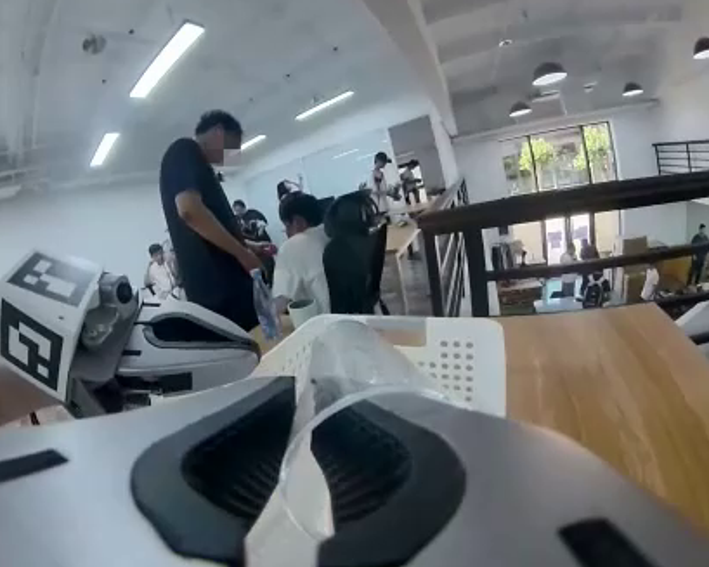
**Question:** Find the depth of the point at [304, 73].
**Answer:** The distance from the camera to the point at [304, 73] is 374 centimetres.

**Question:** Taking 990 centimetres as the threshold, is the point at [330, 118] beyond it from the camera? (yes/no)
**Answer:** No.

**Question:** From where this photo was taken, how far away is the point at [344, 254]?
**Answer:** From the viewpoint of this photo, the point at [344, 254] is 100 centimetres away.

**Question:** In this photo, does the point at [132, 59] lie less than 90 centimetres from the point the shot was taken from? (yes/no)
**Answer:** No.

